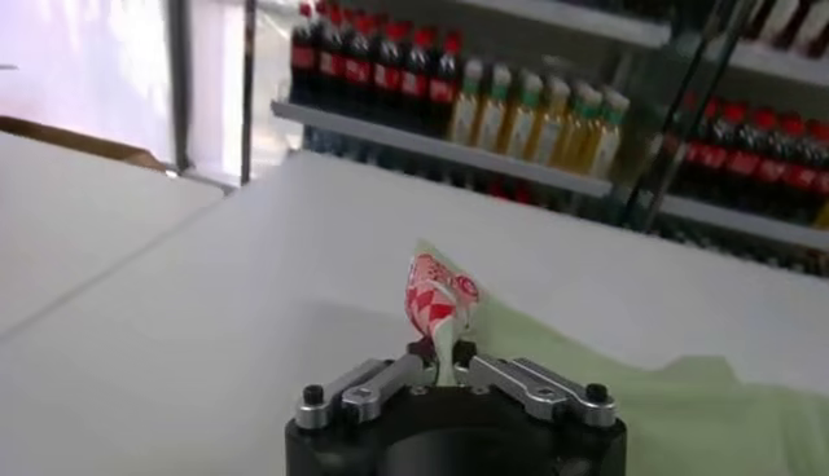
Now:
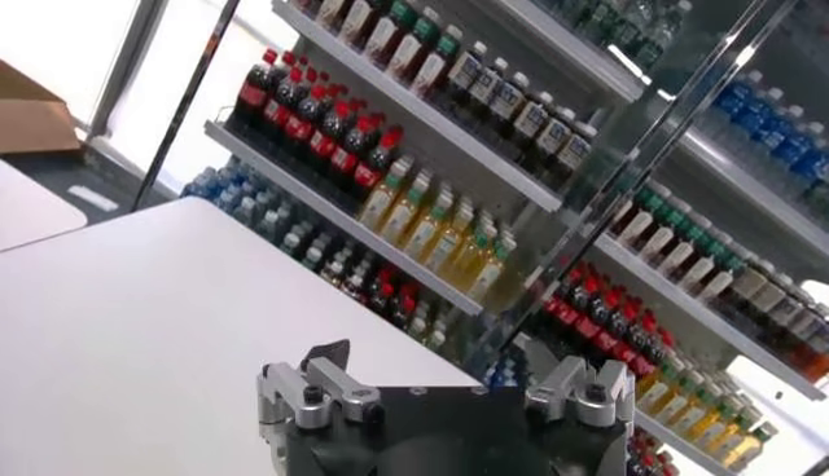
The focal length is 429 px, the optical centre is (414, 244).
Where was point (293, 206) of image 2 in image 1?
[379, 154]
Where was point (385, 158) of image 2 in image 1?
[455, 65]
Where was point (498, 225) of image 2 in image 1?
[600, 89]
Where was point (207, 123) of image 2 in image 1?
[273, 104]
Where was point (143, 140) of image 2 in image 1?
[222, 158]
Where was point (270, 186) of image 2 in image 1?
[350, 145]
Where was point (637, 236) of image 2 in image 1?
[783, 29]
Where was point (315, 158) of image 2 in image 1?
[385, 94]
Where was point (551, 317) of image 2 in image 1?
[694, 167]
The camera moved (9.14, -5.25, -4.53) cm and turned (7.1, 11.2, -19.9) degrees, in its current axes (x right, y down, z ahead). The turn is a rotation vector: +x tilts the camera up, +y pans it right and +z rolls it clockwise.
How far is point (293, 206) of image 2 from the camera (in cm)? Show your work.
In image 1: (379, 154)
Lens distortion: small
With the camera's turn undone = (379, 154) rotated by (-7.1, -11.2, 19.9) degrees = (320, 185)
Parallax in x = 320 - 293 = 27 px
Pixels from centre = 320 - 414 = -94 px
Depth = (focal length * move right - pixels from centre * move ahead) / parallax = (429 * 9.14 - (-94) * (-4.53)) / 27 = (3921.06 - 425.82) / 27 = 3495.24 / 27 = 129.5 cm
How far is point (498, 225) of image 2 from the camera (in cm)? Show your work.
In image 1: (600, 89)
Lens distortion: small
With the camera's turn undone = (600, 89) rotated by (-7.1, -11.2, 19.9) degrees = (533, 206)
Parallax in x = 533 - 498 = 35 px
Pixels from centre = 533 - 414 = 119 px
Depth = (focal length * move right - pixels from centre * move ahead) / parallax = (429 * 9.14 - 119 * (-4.53)) / 35 = (3921.06 - (-539.07)) / 35 = 4460.13 / 35 = 127.4 cm
